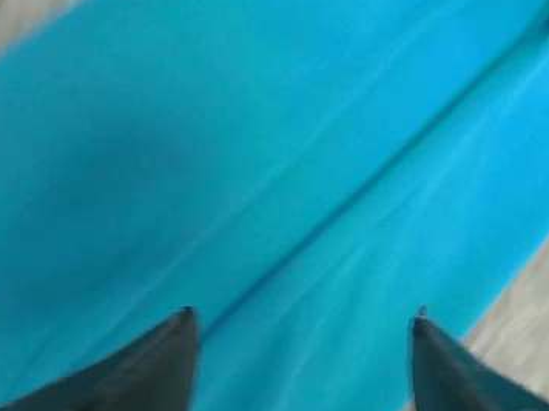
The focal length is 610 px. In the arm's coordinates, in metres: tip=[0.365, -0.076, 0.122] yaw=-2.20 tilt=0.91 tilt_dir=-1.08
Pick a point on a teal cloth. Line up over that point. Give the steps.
Teal cloth: pixel (323, 119)
Where the gripper would land: (181, 280)
Offset right in the picture ≈ 0.064 m
Offset up in the picture ≈ 0.069 m
Picture right, in the arm's axes = (cos(yaw), sin(yaw)) = (cos(-2.20), sin(-2.20)) = (-0.589, -0.808)
Picture up, in the arm's axes = (-sin(yaw), cos(yaw)) = (0.808, -0.589)
Move = offset right × picture right + offset up × picture up = 0.064 × (-0.589, -0.808) + 0.069 × (0.808, -0.589) = (0.018, -0.092) m
Target = tip + move = (0.365, -0.076) + (0.018, -0.092) = (0.383, -0.168) m
Distance to move = √(0.018² + (-0.092)²) = 0.094 m
Lined up before the move (within 0.02 m)? 0.094 ≥ 0.02, so no
